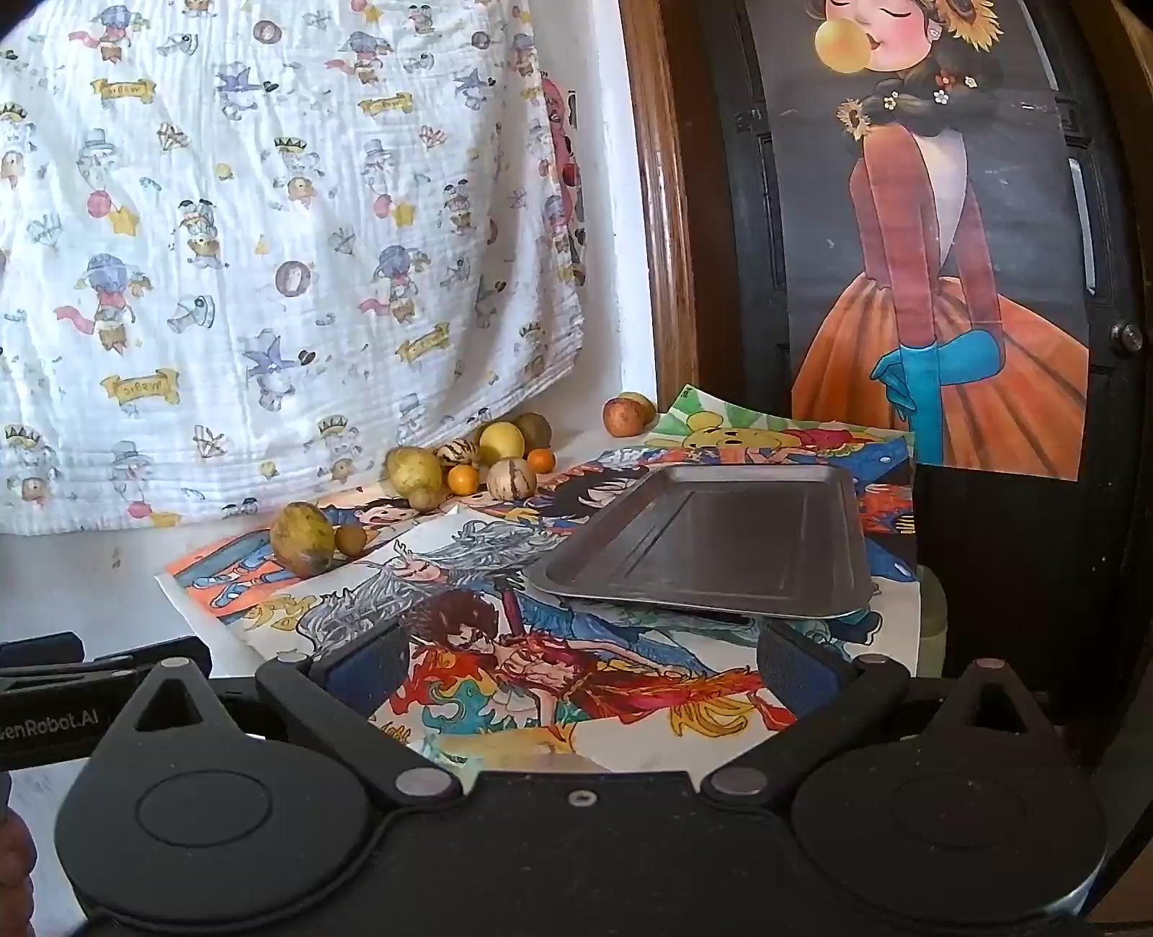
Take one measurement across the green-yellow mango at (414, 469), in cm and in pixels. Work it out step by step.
Physical span ≈ 5.7 cm
Edge pixels: (387, 476), (441, 464)
Span in the image = √((441 − 387)² + (476 − 464)²) = 55 px
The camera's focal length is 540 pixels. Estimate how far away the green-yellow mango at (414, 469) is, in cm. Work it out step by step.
Distance from the camera = focal length × physical span ÷ span in the image = 540 × 5.7 ÷ 55 = 56.0 cm
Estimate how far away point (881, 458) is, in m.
0.489
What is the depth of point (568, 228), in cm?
71.6
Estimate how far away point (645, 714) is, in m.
0.216
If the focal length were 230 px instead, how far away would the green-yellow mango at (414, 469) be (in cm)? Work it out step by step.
Distance from the camera = focal length × physical span ÷ span in the image = 230 × 5.7 ÷ 55 = 23.8 cm
